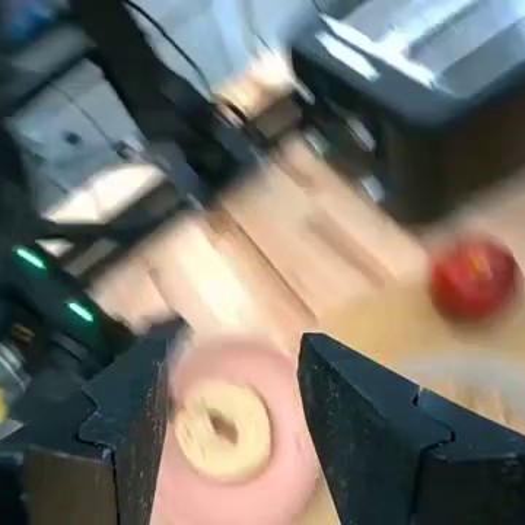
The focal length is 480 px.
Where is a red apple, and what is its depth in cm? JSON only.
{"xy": [476, 283], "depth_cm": 40.5}
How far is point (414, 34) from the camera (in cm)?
47.5
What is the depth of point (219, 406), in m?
0.489
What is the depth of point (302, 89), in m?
0.566
